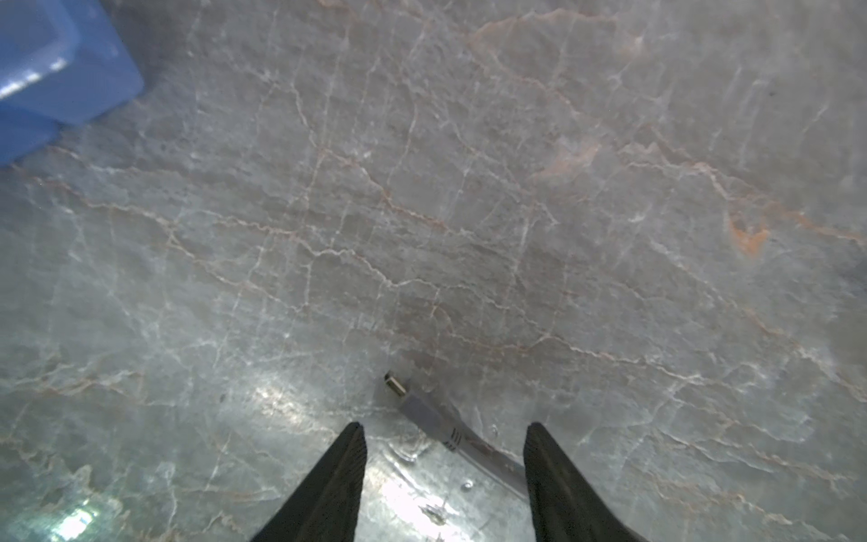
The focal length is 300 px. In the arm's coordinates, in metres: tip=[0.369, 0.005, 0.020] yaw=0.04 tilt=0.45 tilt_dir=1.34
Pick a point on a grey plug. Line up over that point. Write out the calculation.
Grey plug: at (423, 415)
Going straight down, the gripper lands at: (436, 418)
Error right in the picture: about -0.005 m
Error up in the picture: about 0.002 m
Picture right, in the arm's axes = (cos(yaw), sin(yaw)) = (cos(0.04), sin(0.04)) = (0.999, 0.040)
Picture up, in the arm's axes = (-sin(yaw), cos(yaw)) = (-0.040, 0.999)
Move = error right * picture right + error up * picture up = -0.005 * (0.999, 0.040) + 0.002 * (-0.040, 0.999) = (-0.005, 0.002) m
Target = tip + move = (0.369, 0.005) + (-0.005, 0.002) = (0.364, 0.007) m
Length of the move = sqrt((-0.005)^2 + 0.002^2) = 0.005 m
Lined up before moving (within 0.02 m)? 0.005 < 0.02, so yes
